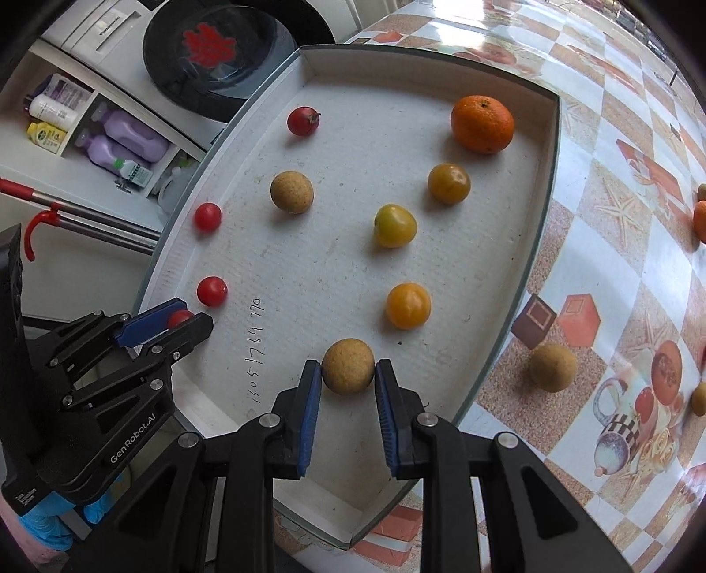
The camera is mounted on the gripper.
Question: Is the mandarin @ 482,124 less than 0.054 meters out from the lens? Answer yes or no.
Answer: no

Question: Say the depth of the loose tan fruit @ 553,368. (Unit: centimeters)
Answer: 10 centimeters

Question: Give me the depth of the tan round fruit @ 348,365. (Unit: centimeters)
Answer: 11 centimeters

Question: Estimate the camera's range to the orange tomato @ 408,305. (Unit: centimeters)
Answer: 12 centimeters

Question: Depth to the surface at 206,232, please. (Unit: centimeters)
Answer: 18 centimeters

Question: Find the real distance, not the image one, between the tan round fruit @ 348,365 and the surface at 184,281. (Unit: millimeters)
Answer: 153 millimeters

